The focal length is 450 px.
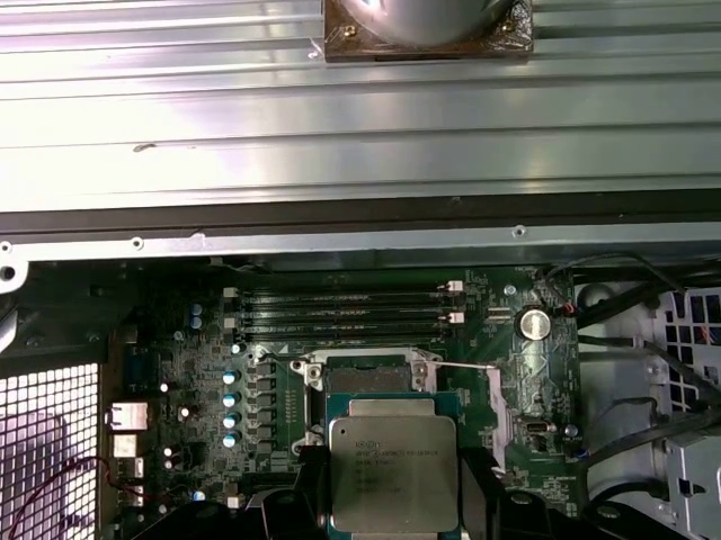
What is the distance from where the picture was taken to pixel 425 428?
5.59 inches

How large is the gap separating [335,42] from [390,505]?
323 millimetres

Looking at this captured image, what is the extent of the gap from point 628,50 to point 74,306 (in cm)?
41.1

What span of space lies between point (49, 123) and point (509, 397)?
40.5 cm

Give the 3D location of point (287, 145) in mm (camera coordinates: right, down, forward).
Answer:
(-56, -100, 340)

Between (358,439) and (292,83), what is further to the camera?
(292,83)

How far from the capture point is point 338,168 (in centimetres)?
33.7

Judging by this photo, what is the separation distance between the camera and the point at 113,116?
0.347 metres

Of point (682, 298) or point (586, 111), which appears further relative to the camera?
point (586, 111)

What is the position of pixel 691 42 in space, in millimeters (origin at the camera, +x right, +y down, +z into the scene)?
(252, -179, 336)

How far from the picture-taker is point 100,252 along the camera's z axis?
0.530 ft

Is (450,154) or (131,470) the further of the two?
(450,154)

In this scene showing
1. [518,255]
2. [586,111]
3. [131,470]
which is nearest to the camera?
[518,255]

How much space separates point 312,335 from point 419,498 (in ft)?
0.575

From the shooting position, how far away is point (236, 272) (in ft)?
1.013

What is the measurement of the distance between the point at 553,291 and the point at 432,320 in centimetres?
8.5

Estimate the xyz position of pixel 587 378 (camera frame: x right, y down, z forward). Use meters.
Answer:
(0.159, 0.072, 0.310)

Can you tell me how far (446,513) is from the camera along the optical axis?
138mm

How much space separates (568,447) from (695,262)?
0.146 meters

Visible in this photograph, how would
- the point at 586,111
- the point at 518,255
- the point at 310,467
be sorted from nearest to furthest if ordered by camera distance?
1. the point at 310,467
2. the point at 518,255
3. the point at 586,111

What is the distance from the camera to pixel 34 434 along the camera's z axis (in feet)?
0.719

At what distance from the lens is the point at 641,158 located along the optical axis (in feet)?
1.080

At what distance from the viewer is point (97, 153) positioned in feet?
1.131
